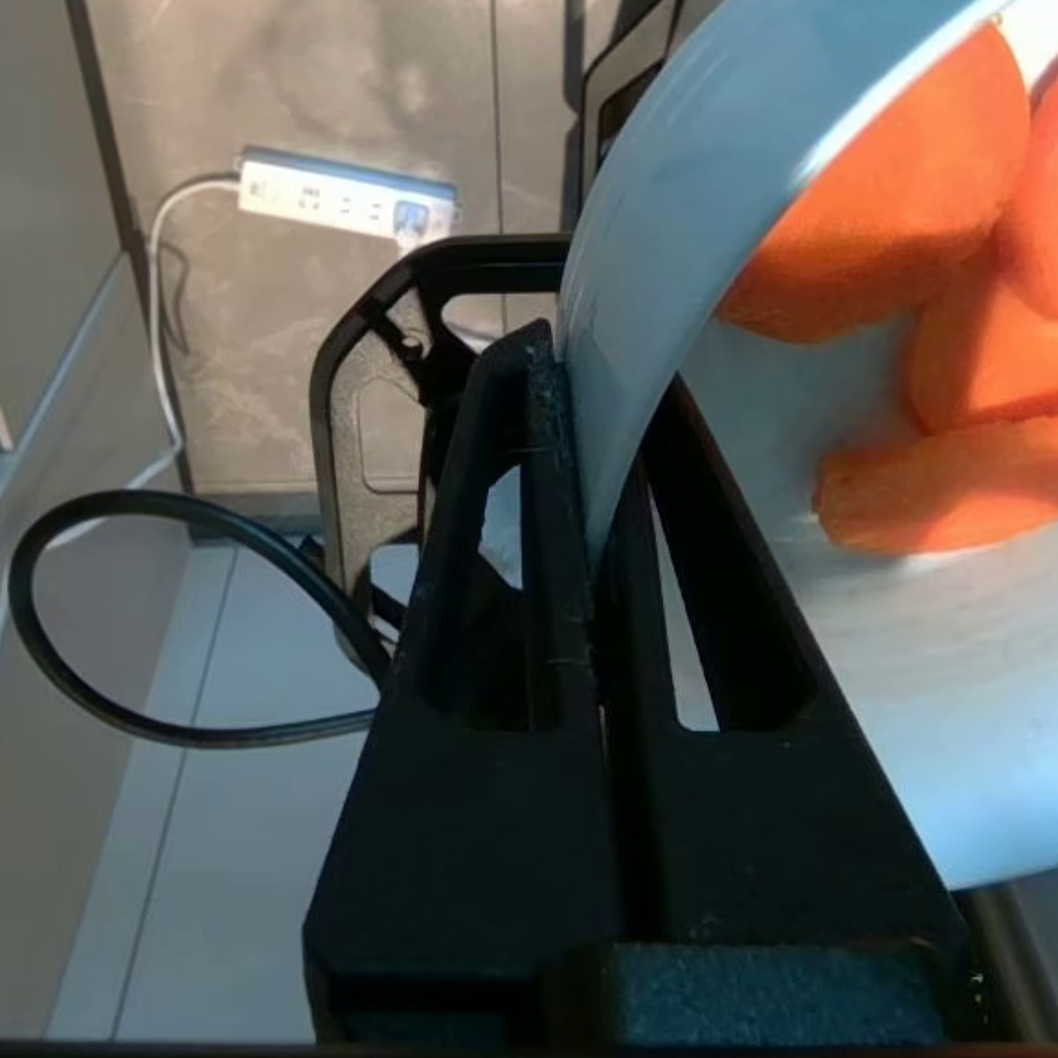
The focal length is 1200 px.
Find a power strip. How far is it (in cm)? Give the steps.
Position in the image: (315, 191)
Edge pixels: (240, 181), (456, 223)
Size in the image = √((456 - 240)² + (223 - 181)²) = 220 px
Real size ≈ 21.2 cm
Distance = focal length × real size / size in the image = 1200 × 21.2 / 220 = 115.6 cm
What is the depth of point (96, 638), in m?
0.987
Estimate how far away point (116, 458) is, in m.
1.054
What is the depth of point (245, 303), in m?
1.258
